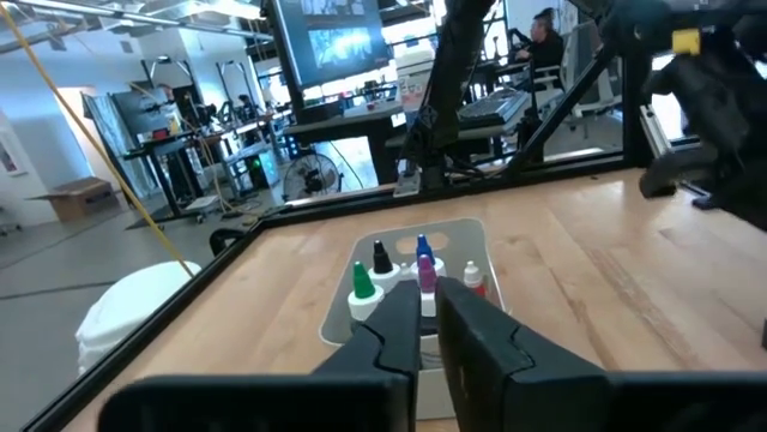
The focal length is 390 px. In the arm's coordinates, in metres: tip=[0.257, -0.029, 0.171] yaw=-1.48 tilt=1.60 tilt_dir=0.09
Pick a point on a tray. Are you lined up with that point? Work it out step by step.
Tray: at (461, 257)
Spot straight below the gripper: below the image
Gap right in the image ≈ 0.046 m
Gap up in the image ≈ 0.296 m
Image right, in the arm's axes = (cos(yaw), sin(yaw)) = (cos(-1.48), sin(-1.48)) = (0.091, -0.996)
Image up, in the arm's axes = (-sin(yaw), cos(yaw)) = (0.996, 0.091)
Move = gap right × image right + gap up × image up = 0.046 × (0.091, -0.996) + 0.296 × (0.996, 0.091) = (0.299, -0.019) m
New position = tip + move = (0.257, -0.029) + (0.299, -0.019) = (0.556, -0.048) m
Length of the move = √(0.299² + (-0.019)²) = 0.300 m
Lined up (within 0.02 m)? 0.300 ≥ 0.02, so no
